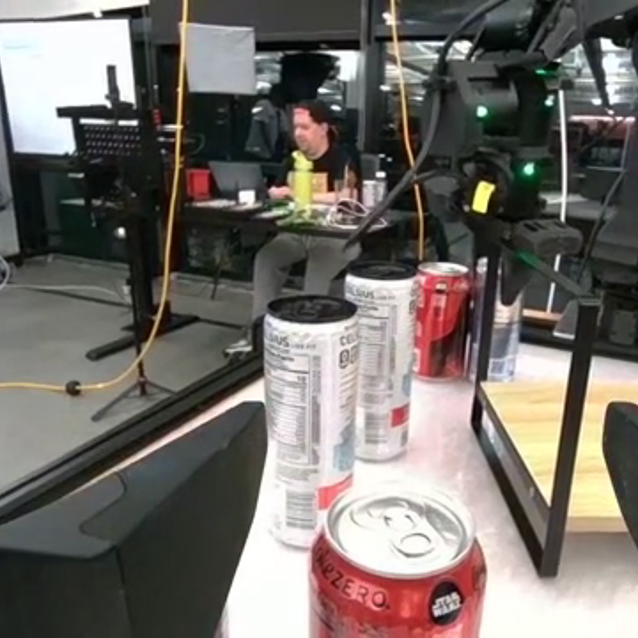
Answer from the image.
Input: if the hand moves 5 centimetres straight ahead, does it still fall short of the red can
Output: Yes
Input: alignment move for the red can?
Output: Left 0.4 centimetres, down 9.9 centimetres
